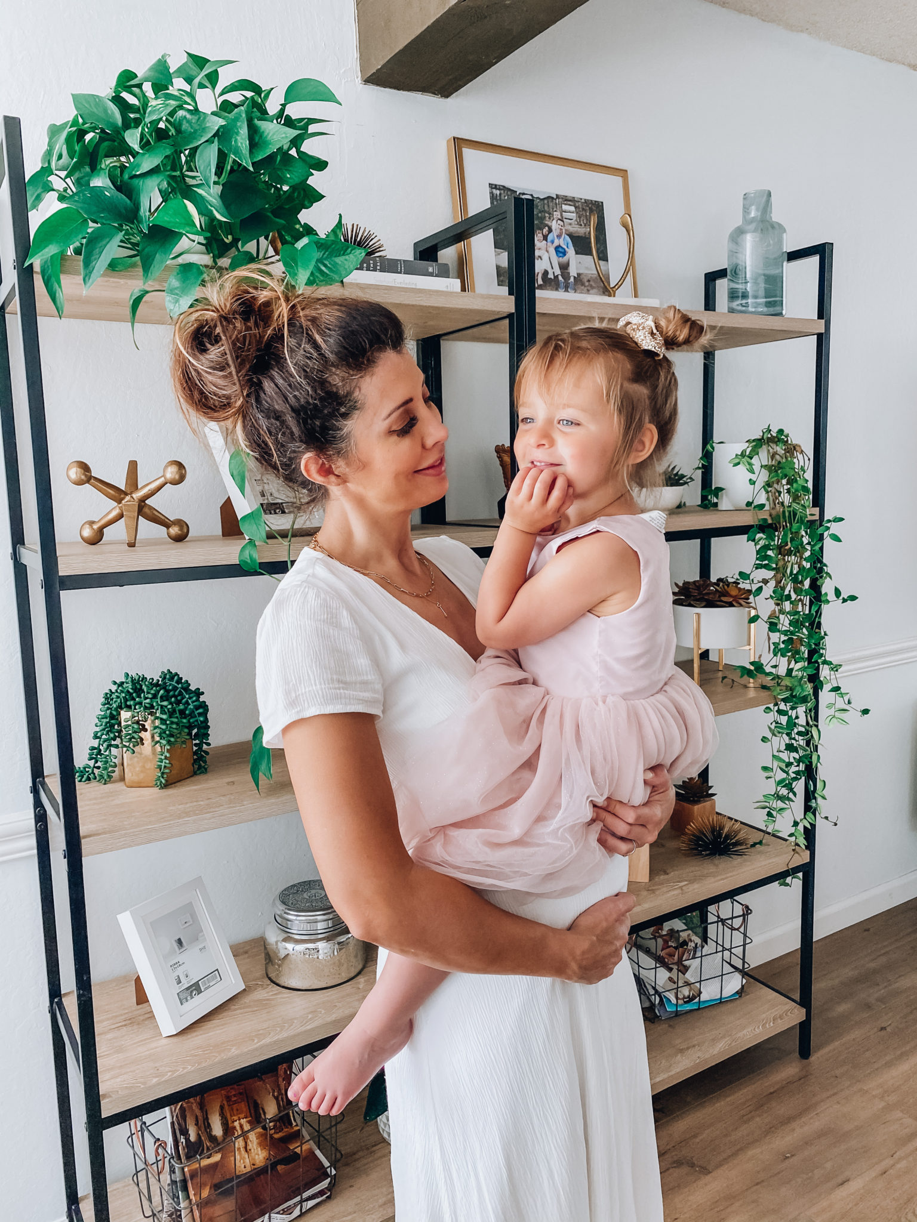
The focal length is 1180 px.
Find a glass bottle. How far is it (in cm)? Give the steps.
Location: (757, 259)
Opposite edges: (756, 313), (758, 191)
Size in pixels = sqrt((758 - 756)**2 + (313 - 191)**2) = 122 px
True size ~ 22.7 cm
Depth = focal length * true size / size in pixels = 1180 * 22.7 / 122 = 219.6 cm
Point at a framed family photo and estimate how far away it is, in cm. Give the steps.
Location: (551, 218)
Opposite edges: (449, 173), (632, 259)
Size in pixels = sqrt((632 - 449)**2 + (259 - 173)**2) = 202 px
True size ~ 36.9 cm
Depth = focal length * true size / size in pixels = 1180 * 36.9 / 202 = 215.6 cm
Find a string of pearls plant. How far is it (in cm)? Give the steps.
Location: (153, 714)
Opposite edges: (74, 770), (203, 700)
Size in pixels = sqrt((203 - 74)**2 + (770 - 700)**2) = 147 px
True size ~ 20.3 cm
Depth = focal length * true size / size in pixels = 1180 * 20.3 / 147 = 163.0 cm
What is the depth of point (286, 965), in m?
1.76
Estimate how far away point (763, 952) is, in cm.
278.7
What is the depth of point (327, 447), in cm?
127.6
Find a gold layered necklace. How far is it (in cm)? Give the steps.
Location: (384, 577)
Opposite edges: (310, 546), (448, 614)
Size in pixels = sqrt((448 - 310)**2 + (614 - 546)**2) = 154 px
True size ~ 17.3 cm
Depth = focal length * true size / size in pixels = 1180 * 17.3 / 154 = 132.6 cm
